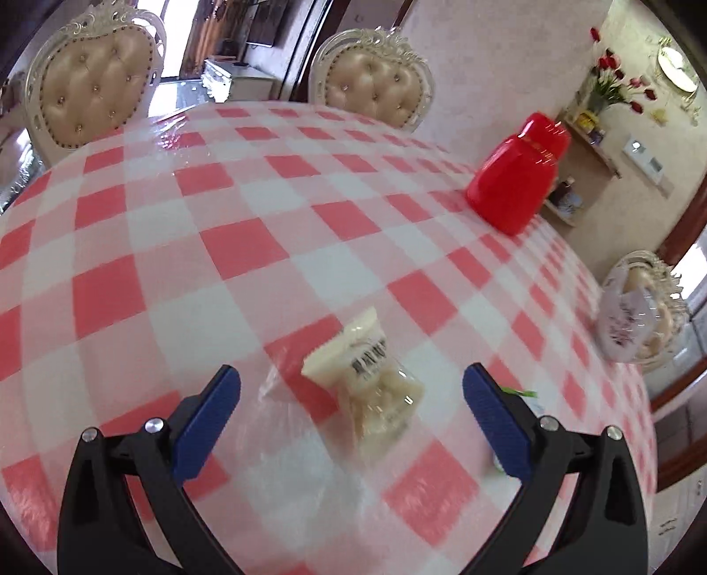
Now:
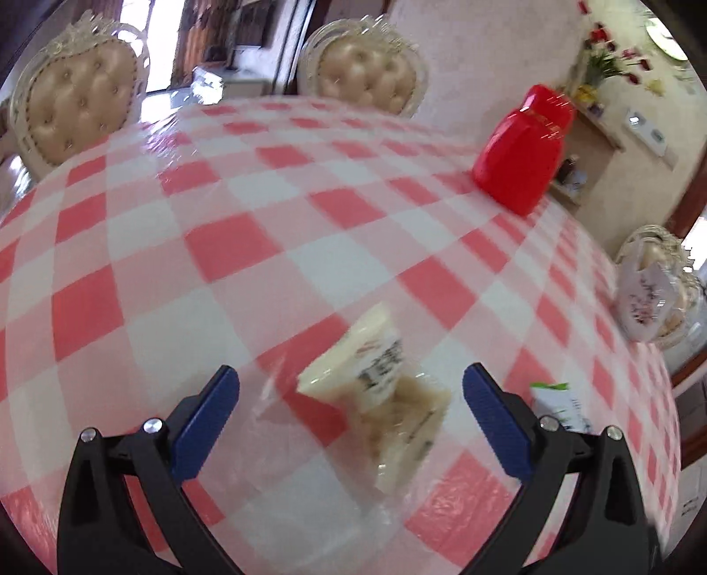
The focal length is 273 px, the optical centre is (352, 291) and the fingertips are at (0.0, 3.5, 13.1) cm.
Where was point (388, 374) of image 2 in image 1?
[374, 366]
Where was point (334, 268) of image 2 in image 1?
[332, 275]
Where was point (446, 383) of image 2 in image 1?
[422, 379]
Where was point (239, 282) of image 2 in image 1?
[249, 281]
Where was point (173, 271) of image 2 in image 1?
[190, 266]
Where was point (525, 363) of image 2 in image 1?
[497, 370]
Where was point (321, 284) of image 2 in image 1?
[320, 288]
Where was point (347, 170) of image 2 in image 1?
[349, 184]
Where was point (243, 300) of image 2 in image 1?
[252, 296]
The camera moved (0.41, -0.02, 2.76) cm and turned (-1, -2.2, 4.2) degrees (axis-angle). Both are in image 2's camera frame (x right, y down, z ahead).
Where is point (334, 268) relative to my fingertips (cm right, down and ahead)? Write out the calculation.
Same point in image 1: (332, 275)
Lens distortion: small
With the camera's turn undone = (332, 275) rotated by (1, 2.2, -4.2) degrees = (341, 271)
Disparity in x = 341 - 334 = 7 px, too small to triangulate
Depth by eye: about 18.5 cm
Right of the camera = (x - centre x) * depth / focal length = (334 - 352) * 18.5 / 273 = -1.2 cm
Down from the camera = (y - centre y) * depth / focal length = (268 - 291) * 18.5 / 273 = -1.6 cm
From the fingertips = (right, down, depth) - fingertips = (-1.2, -1.6, 18.5) - (0.0, 3.5, 13.1) = (-1.2, -5.1, 5.4) cm
Between the fingers? no
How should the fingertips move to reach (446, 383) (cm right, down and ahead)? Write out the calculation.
Same point in image 1: (422, 379)
Lens distortion: too large to triangulate
Depth by eye: about 15.2 cm
Right of the camera: about 5.7 cm
Down from the camera: about 5.5 cm
From the fingertips = (right, down, depth) - fingertips = (5.7, 5.5, 15.2) - (0.0, 3.5, 13.1) = (5.7, 2.0, 2.1) cm
Between the fingers? no
